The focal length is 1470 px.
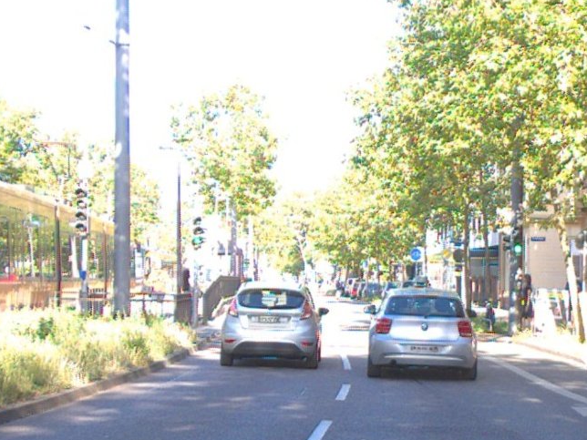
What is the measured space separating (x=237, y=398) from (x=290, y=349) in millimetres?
5614

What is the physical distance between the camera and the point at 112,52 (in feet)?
102

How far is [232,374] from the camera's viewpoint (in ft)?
79.1

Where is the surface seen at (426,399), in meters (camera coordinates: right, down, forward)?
(1.78, 2.31, 19.71)

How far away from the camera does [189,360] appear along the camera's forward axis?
27.6 meters

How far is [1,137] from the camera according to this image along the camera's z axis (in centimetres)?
7189

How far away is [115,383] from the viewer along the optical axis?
20037mm

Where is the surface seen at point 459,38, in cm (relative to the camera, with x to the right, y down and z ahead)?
(372, -388, 3290)

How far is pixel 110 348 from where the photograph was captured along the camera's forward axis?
2277 centimetres

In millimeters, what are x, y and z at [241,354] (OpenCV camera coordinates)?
(-862, 2138, 24672)

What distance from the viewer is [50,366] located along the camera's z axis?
18322 millimetres

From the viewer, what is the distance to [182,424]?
15.5 m

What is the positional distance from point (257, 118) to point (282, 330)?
1916 inches

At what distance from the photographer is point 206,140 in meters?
71.6
